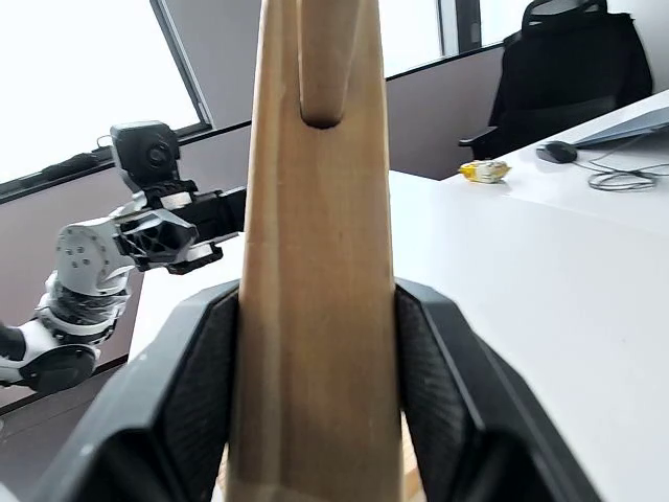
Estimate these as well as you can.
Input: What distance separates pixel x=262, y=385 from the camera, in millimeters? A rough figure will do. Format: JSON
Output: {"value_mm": 76}
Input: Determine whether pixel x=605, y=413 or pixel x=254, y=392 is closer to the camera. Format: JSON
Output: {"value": "pixel x=254, y=392"}
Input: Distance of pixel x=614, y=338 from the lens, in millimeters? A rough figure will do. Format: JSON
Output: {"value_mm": 331}
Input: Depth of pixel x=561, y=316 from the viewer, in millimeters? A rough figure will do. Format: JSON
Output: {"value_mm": 372}
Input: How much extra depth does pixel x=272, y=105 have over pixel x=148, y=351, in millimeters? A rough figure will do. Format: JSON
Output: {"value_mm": 31}
